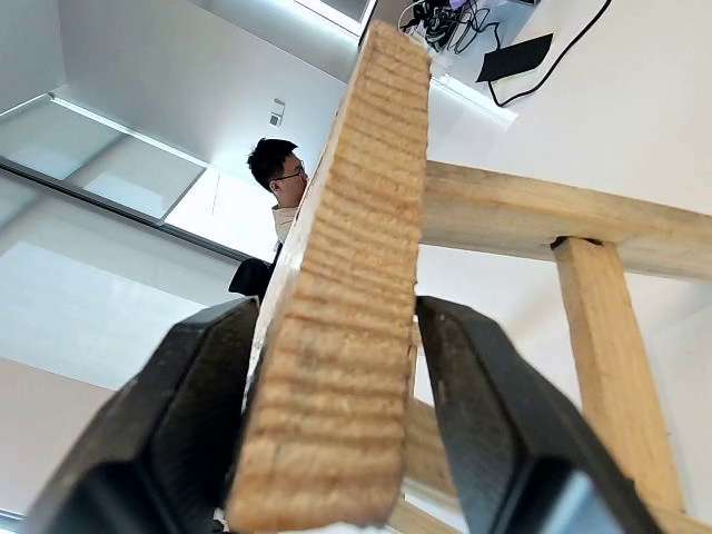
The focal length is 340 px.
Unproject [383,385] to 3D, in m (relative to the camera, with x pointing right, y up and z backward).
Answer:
(0.007, -0.021, -0.072)

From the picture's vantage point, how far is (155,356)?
65 millimetres

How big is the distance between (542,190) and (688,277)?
0.106 meters

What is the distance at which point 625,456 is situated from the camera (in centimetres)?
10.8

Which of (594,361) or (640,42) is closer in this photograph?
(594,361)

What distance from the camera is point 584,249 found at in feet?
0.450

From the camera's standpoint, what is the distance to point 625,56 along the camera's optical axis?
1.036ft

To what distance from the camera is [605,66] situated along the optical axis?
33.6cm

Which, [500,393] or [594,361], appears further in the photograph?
[594,361]

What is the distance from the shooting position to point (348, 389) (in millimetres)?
70

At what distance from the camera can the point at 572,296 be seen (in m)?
0.132

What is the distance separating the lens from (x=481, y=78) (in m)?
0.611

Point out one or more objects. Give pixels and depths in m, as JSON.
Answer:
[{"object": "crossbar", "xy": [535, 211], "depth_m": 0.126}]

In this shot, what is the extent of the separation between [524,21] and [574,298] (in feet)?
2.019

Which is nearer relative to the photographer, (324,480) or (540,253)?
(324,480)

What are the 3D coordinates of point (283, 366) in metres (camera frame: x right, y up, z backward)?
(-0.014, -0.017, -0.069)

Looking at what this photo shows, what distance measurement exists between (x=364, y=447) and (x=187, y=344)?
4.1 centimetres

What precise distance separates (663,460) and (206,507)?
0.454ft
